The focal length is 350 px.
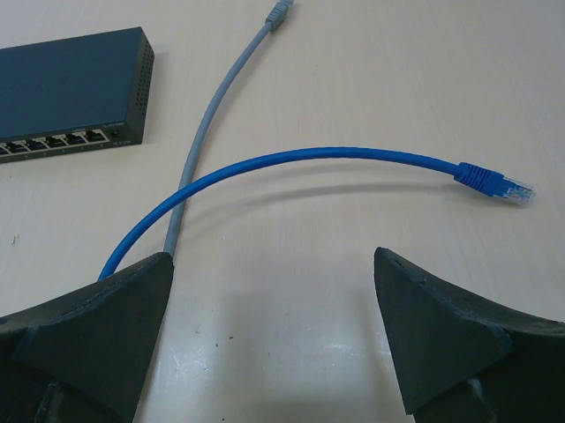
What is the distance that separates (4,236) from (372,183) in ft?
0.77

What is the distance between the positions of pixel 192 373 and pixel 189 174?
0.12m

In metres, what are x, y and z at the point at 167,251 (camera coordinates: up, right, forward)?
(-0.022, -0.067, 0.200)

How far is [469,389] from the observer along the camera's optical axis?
2.87 inches

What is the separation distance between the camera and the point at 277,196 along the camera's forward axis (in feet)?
0.70

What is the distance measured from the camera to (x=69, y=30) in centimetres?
32.5

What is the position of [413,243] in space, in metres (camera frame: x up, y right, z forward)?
(-0.016, 0.071, 0.191)

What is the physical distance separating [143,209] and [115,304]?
0.427 ft

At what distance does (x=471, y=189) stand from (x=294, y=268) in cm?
11.3

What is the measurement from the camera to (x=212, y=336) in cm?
17.9

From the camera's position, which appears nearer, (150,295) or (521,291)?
(150,295)

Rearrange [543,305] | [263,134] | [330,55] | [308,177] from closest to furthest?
[543,305], [308,177], [263,134], [330,55]

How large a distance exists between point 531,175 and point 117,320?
0.23 m

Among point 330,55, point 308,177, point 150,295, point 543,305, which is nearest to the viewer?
point 150,295

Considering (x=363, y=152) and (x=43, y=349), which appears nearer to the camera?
(x=43, y=349)

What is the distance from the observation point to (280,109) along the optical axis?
0.813 feet

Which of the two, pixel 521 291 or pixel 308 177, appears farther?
pixel 308 177

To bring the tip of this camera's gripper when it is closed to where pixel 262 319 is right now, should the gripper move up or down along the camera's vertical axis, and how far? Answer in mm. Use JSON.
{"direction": "down", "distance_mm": 35}

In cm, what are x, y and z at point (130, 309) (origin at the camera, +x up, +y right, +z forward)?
(-3.0, -4.9, 11.0)

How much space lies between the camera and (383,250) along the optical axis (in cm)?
14.4

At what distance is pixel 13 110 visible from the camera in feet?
0.79

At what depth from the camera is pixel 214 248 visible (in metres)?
0.20

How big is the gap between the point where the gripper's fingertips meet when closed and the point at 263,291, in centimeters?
4.4

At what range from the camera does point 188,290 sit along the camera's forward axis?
0.19 m

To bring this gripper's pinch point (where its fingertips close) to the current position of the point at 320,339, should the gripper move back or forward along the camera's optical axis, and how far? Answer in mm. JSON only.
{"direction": "forward", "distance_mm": 23}

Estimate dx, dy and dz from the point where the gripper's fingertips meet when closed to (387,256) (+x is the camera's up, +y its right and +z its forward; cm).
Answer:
(0.3, 4.5, -1.4)

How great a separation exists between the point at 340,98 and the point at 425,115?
0.06m
